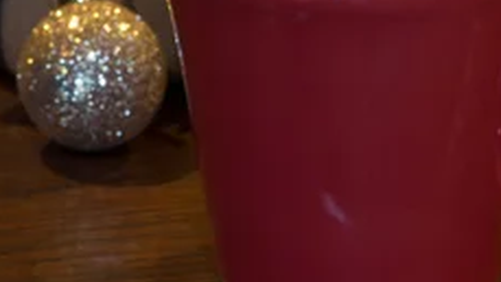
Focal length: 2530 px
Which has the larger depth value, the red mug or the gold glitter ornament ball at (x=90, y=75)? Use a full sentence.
Ranking the red mug and the gold glitter ornament ball at (x=90, y=75) by depth, the farther comes out as the gold glitter ornament ball.
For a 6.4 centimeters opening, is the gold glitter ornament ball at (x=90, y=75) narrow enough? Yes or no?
Yes.
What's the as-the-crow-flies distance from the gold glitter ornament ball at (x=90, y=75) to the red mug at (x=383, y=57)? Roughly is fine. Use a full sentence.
Measured point to point, the gold glitter ornament ball at (x=90, y=75) and the red mug at (x=383, y=57) are 11 centimeters apart.
